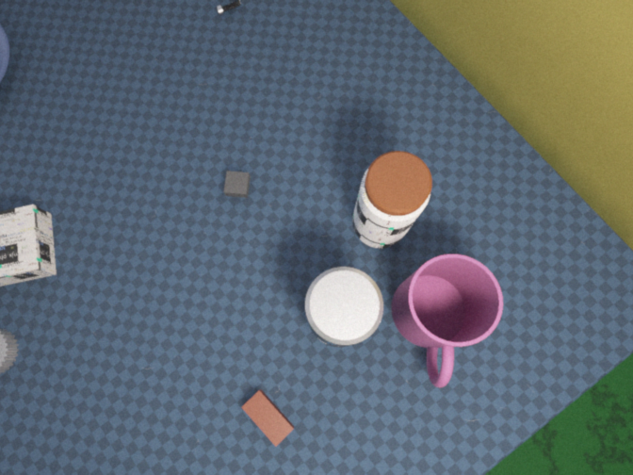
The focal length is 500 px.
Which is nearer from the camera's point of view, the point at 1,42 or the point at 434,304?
the point at 434,304

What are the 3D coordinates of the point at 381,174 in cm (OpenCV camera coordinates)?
(5.5, -5.3, 43.1)

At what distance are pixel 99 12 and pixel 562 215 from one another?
2.019 ft

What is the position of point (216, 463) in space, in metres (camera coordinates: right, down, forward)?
(-0.103, 0.232, 0.507)

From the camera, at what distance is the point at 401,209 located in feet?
1.39

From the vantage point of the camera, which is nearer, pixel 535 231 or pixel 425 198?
pixel 425 198

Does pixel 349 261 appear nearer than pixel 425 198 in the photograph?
No

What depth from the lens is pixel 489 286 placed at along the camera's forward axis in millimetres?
457

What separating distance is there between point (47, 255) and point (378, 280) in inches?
14.54

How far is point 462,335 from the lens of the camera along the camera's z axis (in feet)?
1.65

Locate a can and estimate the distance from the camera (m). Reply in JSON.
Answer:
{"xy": [343, 306], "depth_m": 0.422}

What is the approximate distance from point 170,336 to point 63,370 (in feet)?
0.41

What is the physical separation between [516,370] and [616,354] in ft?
0.33

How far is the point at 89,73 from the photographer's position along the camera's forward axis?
0.61 metres

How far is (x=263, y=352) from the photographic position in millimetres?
532

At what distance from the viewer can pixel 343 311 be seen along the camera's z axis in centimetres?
42.1

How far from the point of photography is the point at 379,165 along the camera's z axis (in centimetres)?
43.3

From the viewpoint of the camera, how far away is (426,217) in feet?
1.86
